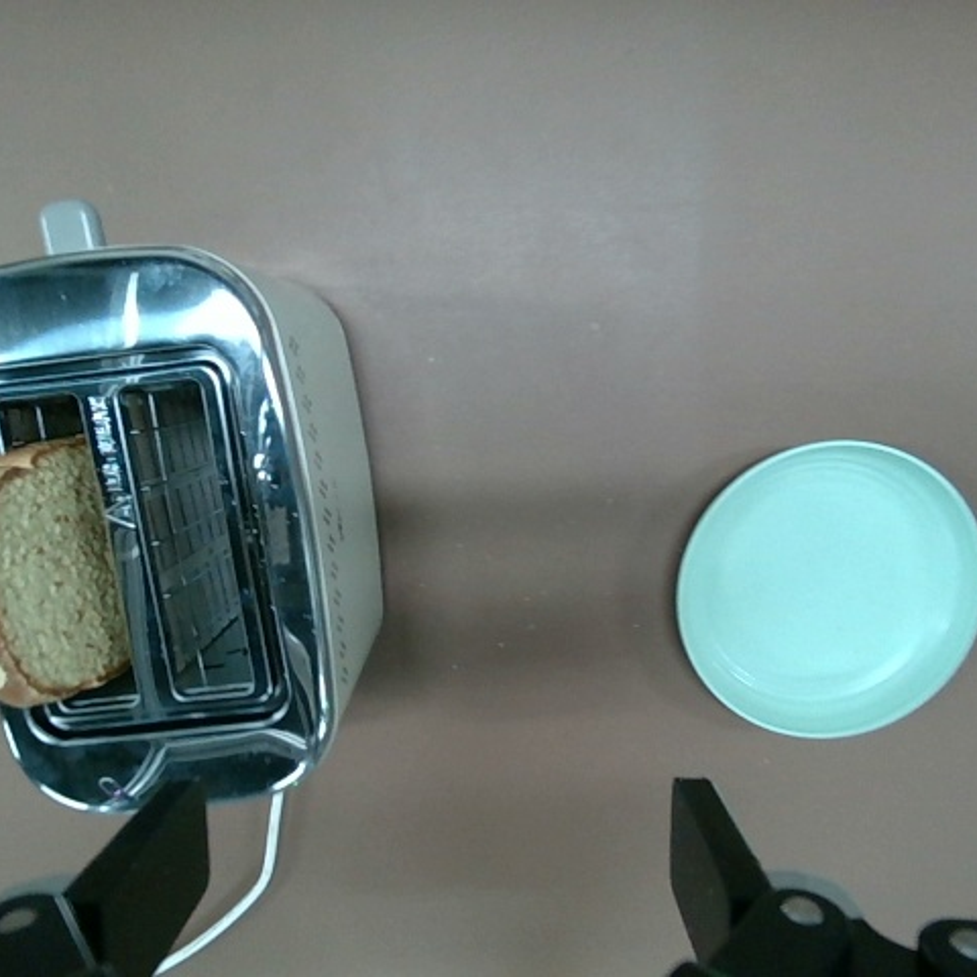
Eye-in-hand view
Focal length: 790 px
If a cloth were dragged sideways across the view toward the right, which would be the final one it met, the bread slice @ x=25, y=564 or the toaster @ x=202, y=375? the toaster
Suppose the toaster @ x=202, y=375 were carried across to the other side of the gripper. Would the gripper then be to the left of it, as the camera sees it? yes
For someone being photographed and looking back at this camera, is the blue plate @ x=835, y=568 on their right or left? left
